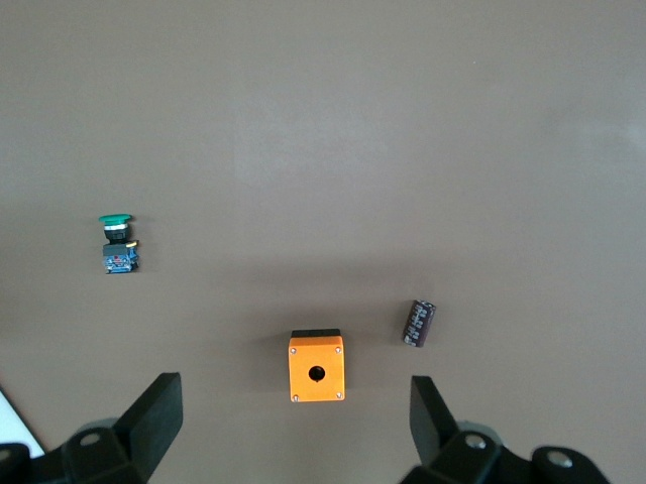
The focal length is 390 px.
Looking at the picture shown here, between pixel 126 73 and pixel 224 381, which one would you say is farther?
pixel 224 381

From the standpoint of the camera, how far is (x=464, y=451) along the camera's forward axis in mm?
101

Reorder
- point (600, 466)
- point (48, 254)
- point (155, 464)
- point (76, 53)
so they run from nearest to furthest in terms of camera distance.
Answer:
point (155, 464) → point (76, 53) → point (48, 254) → point (600, 466)

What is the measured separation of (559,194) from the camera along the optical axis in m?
0.550

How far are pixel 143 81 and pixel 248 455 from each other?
562mm

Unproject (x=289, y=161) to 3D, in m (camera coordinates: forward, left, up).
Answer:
(0.536, 0.050, 0.112)

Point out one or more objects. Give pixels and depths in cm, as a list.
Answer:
- small dark cylinder (420, 322): 54.8 cm
- green-capped button (118, 242): 52.1 cm

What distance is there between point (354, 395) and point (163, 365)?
0.288 metres

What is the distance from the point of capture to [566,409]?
1.955 feet

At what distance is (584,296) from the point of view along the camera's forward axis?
0.572 meters

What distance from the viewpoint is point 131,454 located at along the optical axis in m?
0.113

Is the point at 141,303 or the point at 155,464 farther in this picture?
the point at 141,303

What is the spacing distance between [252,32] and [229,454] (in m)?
0.610

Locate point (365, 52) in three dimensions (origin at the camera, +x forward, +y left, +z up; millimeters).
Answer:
(518, -54, 255)

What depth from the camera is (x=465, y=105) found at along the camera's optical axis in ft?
1.741

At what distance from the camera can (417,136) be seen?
53.5 cm

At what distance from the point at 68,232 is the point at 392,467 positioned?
593 millimetres

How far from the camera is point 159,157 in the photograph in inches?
20.92
